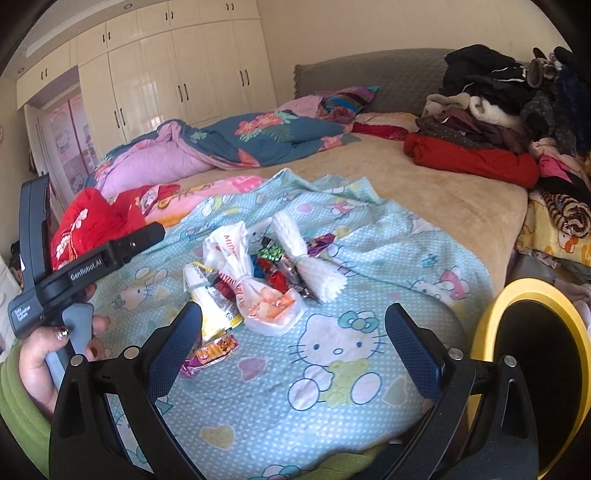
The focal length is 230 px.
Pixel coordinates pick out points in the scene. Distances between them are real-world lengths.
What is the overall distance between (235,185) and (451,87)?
990 millimetres

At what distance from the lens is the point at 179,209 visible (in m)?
0.515

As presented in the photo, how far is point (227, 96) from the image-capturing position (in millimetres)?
2312

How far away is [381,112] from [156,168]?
146.0 cm

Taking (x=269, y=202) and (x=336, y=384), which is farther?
(x=269, y=202)

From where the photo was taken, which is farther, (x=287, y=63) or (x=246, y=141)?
(x=287, y=63)

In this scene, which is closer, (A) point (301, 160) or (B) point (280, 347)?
(B) point (280, 347)

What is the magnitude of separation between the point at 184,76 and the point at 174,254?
104.96 inches

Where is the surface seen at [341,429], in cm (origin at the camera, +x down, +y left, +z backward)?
(17.0, -4.3, -15.0)

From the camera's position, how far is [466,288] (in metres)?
0.229

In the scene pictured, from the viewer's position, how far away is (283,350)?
0.740 feet

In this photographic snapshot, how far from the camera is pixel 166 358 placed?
70 mm

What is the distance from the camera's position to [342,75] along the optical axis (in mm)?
1450

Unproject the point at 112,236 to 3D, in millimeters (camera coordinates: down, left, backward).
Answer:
(-15, 469, -449)

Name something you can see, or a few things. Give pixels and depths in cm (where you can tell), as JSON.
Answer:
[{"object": "yellow-rimmed bin", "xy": [532, 369]}, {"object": "light blue cartoon sheet", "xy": [332, 369], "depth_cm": 19.7}, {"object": "white foam net sleeve", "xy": [303, 255]}, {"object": "orange snack wrapper", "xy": [211, 353], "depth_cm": 22.7}]

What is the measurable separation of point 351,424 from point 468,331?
0.178 metres

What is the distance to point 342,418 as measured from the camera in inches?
6.19

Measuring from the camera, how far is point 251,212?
1.555 feet
